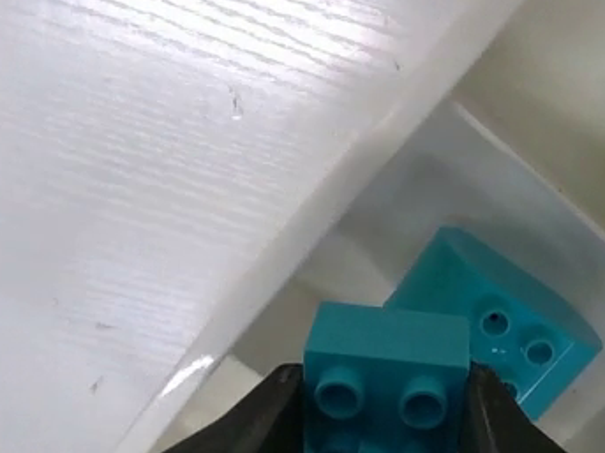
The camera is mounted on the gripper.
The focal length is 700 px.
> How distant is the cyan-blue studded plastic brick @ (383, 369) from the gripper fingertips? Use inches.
0.8 inches
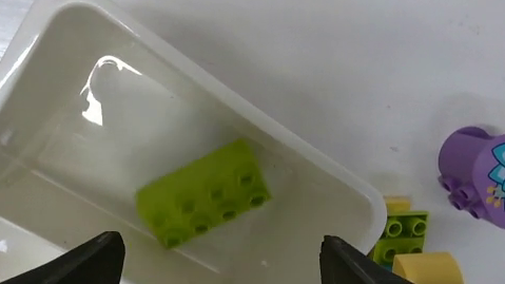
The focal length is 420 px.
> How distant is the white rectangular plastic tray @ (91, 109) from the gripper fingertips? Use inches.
4.5 inches
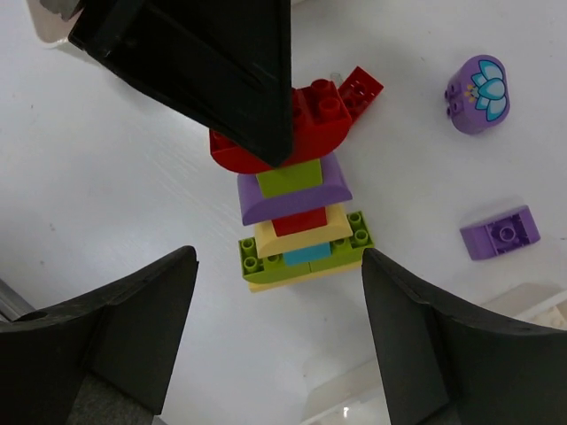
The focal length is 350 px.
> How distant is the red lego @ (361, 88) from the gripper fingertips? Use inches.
8.9 inches
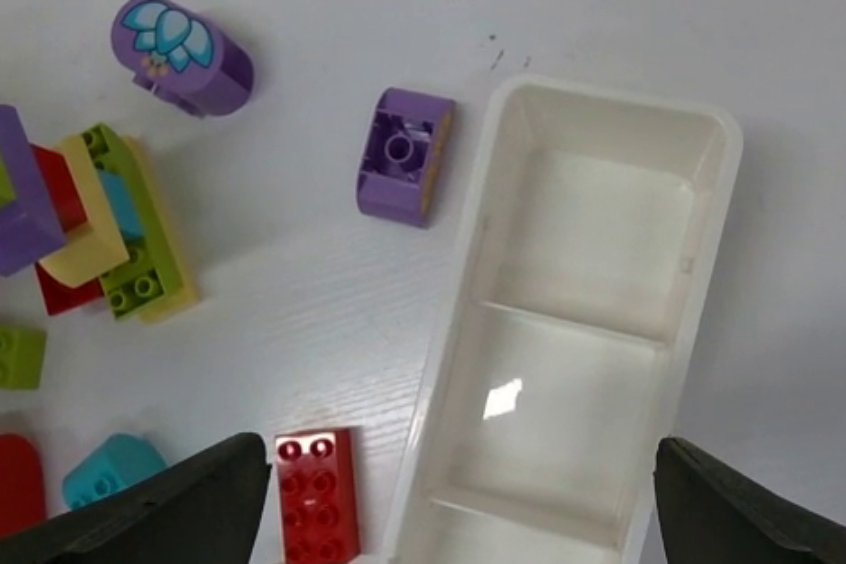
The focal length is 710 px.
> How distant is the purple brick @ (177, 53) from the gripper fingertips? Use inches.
11.3 inches
